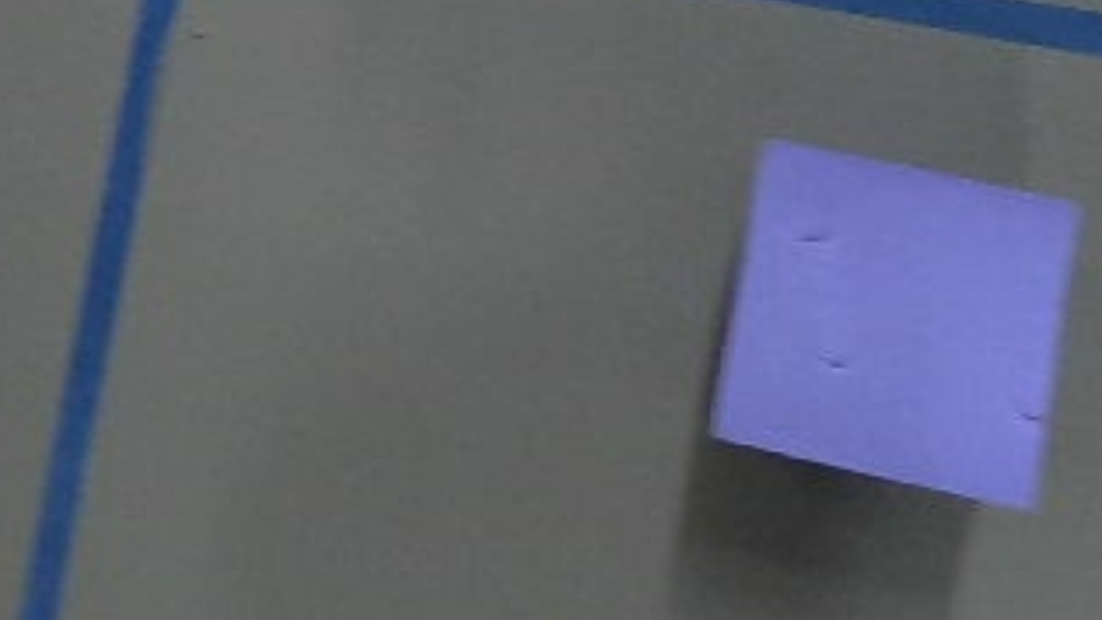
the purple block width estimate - 60 millimetres
